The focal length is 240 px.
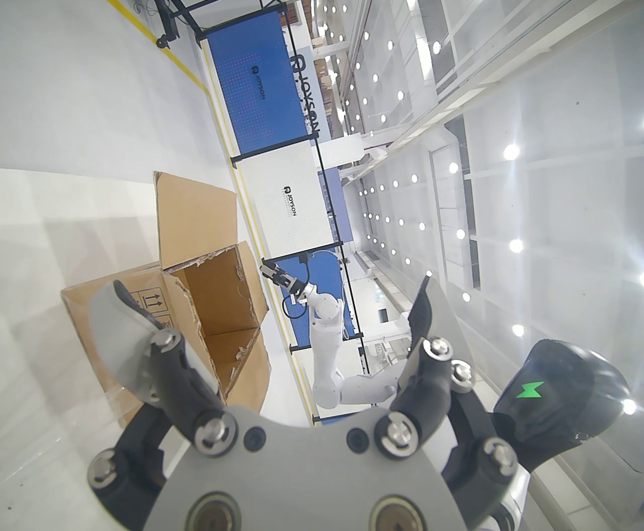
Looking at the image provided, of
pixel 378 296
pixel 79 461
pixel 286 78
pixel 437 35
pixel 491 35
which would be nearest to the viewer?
pixel 79 461

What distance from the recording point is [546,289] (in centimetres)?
366.4

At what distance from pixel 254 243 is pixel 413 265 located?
5.497 meters

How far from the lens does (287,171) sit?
10.082 feet

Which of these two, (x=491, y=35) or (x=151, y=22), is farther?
(x=491, y=35)

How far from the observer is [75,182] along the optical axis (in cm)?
36.1

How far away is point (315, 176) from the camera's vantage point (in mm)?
3076

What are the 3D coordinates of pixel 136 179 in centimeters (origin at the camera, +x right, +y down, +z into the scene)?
(-98.6, -51.9, 134.4)

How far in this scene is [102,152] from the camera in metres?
1.141

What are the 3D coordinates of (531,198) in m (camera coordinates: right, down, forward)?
(3.527, -1.121, 3.597)

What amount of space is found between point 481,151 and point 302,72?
11.774 feet

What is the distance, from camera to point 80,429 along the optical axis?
291 millimetres

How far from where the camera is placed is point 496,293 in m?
4.649

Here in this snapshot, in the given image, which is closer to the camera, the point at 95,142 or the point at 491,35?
the point at 95,142

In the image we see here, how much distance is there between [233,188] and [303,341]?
2.465 meters

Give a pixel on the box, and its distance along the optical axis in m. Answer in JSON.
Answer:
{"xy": [211, 282], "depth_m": 0.613}

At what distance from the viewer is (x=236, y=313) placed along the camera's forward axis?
0.627 meters

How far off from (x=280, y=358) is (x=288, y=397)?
20.62 inches
